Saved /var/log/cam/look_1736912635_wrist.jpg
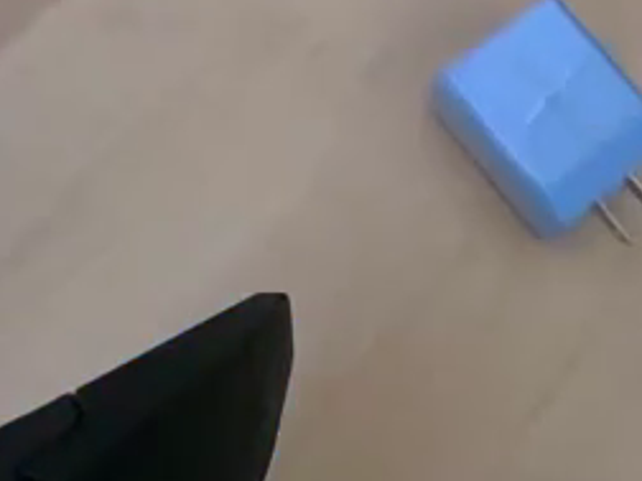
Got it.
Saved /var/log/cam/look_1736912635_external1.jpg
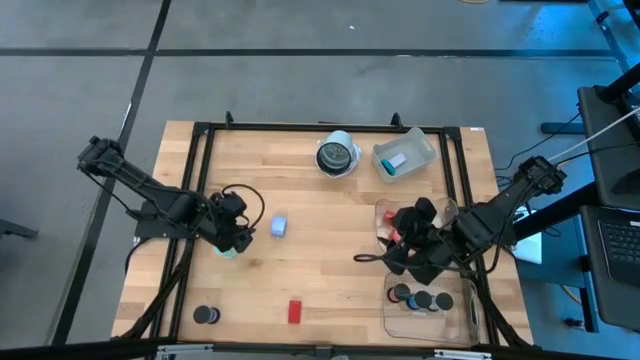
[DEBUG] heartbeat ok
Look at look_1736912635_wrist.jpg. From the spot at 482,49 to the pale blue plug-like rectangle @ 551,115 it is 27 mm.
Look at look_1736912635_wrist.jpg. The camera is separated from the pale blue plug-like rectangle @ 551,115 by 221 mm.
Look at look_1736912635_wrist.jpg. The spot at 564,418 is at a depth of 234 mm.
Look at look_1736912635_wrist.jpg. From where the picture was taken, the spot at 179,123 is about 251 mm away.
